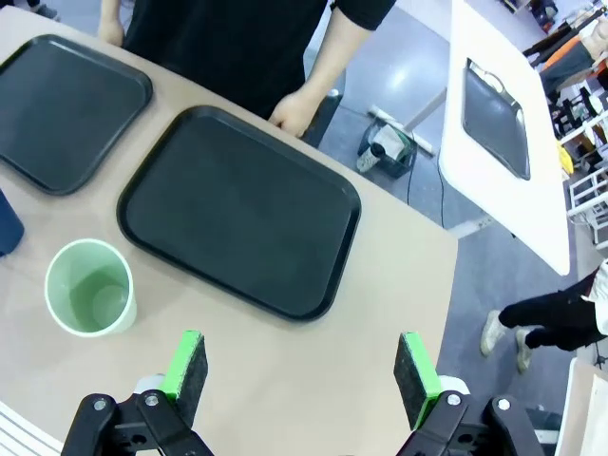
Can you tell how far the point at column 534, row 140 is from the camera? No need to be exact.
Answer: approx. 100 centimetres
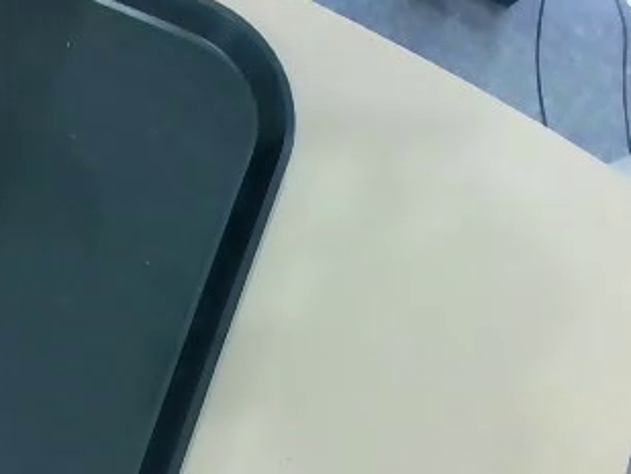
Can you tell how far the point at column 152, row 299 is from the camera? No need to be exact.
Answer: approx. 30 centimetres
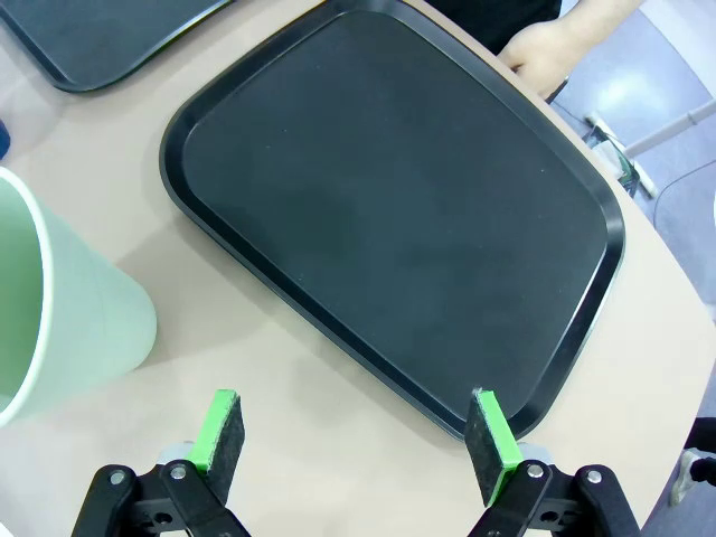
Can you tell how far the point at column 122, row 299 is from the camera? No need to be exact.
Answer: approx. 16 centimetres
